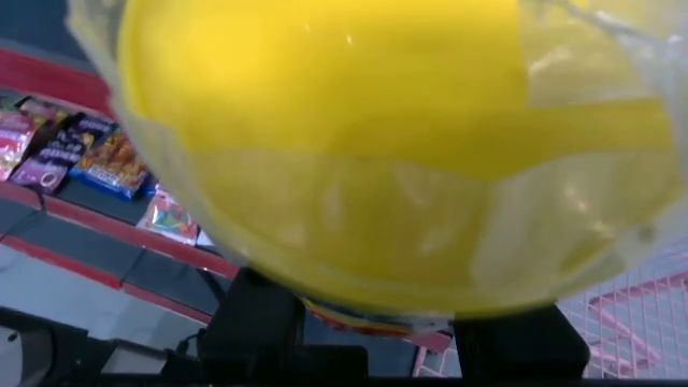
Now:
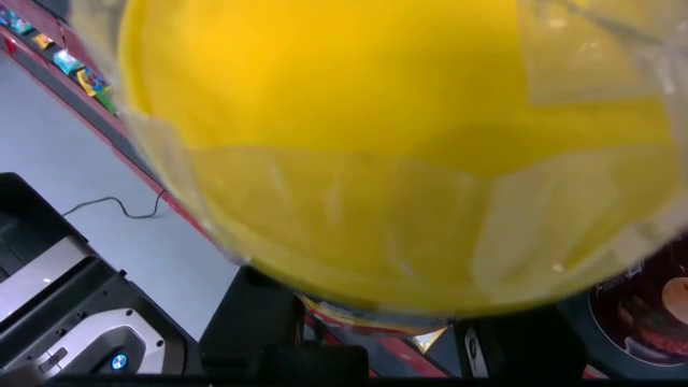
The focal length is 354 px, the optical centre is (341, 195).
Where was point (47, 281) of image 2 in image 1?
out of view
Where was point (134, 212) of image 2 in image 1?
out of view
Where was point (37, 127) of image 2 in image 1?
out of view
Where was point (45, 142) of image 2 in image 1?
out of view
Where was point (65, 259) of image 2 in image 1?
out of view
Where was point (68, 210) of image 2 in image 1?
out of view
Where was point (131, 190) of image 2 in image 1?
out of view
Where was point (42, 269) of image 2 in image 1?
out of view
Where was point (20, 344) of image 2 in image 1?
out of view
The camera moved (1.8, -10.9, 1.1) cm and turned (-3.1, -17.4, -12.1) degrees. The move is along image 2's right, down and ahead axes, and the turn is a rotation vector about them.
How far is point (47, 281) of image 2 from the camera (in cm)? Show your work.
Same point in image 1: out of view, so can't triangulate
Estimated depth ~ 43.1 cm
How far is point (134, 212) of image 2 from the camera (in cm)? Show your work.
Same point in image 1: out of view, so can't triangulate
Estimated depth ~ 140.1 cm
